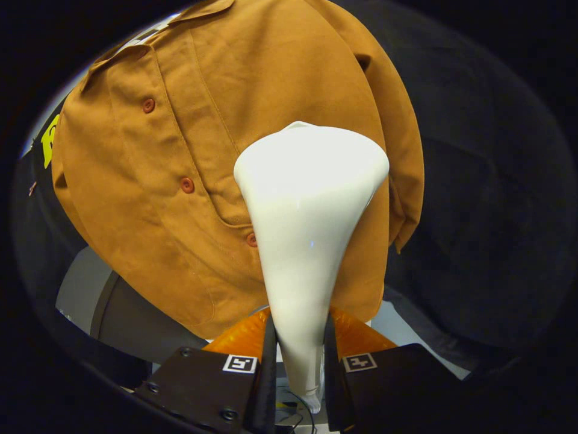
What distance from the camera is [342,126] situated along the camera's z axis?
148 mm

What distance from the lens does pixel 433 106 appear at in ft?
1.105

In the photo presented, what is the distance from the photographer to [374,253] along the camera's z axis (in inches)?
8.00

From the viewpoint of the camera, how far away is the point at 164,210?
175 millimetres

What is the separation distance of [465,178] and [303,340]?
0.522m

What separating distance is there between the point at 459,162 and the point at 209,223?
1.794 ft

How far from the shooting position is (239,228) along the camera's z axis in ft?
0.589

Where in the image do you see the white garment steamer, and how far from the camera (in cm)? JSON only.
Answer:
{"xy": [305, 229], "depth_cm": 11.3}

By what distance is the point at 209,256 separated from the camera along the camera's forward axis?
18.7cm

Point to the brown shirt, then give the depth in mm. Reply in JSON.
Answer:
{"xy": [170, 181], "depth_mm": 159}

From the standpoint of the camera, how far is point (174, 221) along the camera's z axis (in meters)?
0.179

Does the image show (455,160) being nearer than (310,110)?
No

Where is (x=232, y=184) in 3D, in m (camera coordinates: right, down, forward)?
(-0.049, -0.032, 0.163)

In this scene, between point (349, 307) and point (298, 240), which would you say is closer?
point (298, 240)

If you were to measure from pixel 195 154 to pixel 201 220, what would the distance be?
70 mm

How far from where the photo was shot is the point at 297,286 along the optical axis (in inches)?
4.31

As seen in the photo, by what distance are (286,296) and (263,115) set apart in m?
0.154

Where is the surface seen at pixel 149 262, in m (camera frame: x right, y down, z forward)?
(-0.175, 0.062, 0.193)

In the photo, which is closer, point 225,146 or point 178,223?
point 225,146

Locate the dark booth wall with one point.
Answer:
[483,211]
